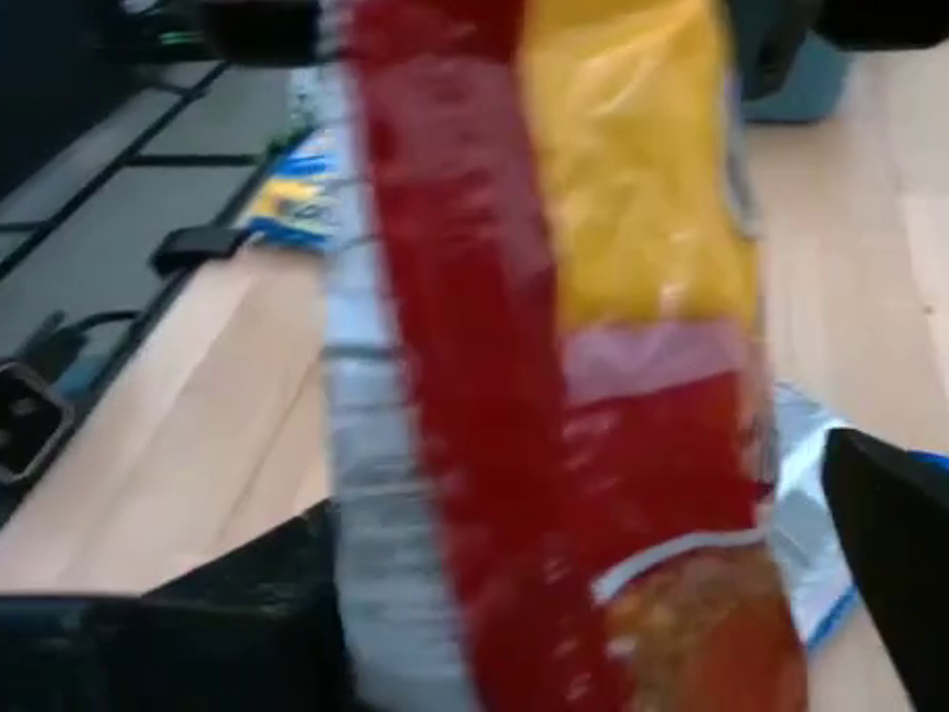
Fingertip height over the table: 15.4 centimeters.
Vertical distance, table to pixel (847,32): 16.8 centimeters.
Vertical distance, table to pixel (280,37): 18.4 centimeters.
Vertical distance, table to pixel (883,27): 16.9 centimeters.
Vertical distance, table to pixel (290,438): 0.0 centimeters.
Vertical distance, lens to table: 24.9 centimeters.
